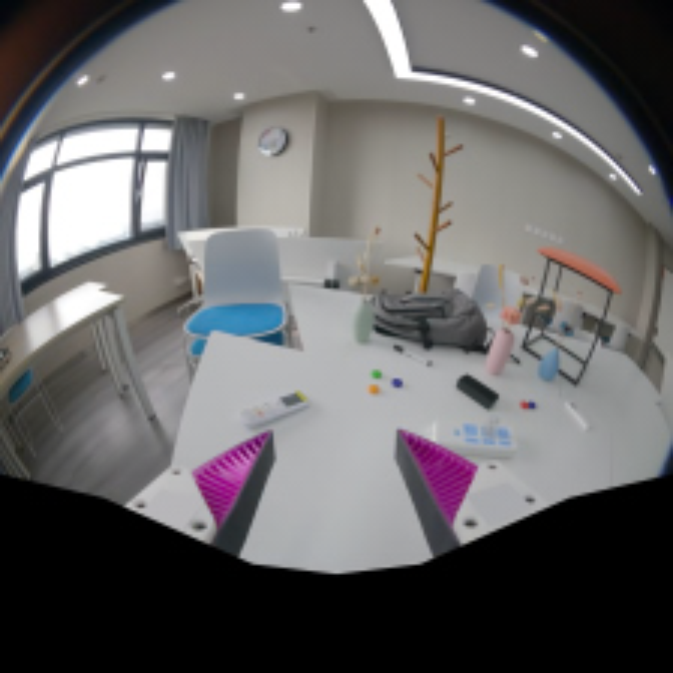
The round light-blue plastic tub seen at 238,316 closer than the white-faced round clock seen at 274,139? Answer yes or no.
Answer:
Yes.
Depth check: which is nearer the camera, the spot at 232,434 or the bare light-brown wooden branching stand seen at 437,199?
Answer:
That would be the spot at 232,434.
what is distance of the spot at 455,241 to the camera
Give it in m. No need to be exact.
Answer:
About 2.56 metres from the camera.
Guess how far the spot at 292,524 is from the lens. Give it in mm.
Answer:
Roughly 339 millimetres.
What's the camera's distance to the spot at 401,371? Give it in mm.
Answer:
780 millimetres, roughly.
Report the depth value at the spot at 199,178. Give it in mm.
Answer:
Roughly 2449 millimetres from the viewpoint.
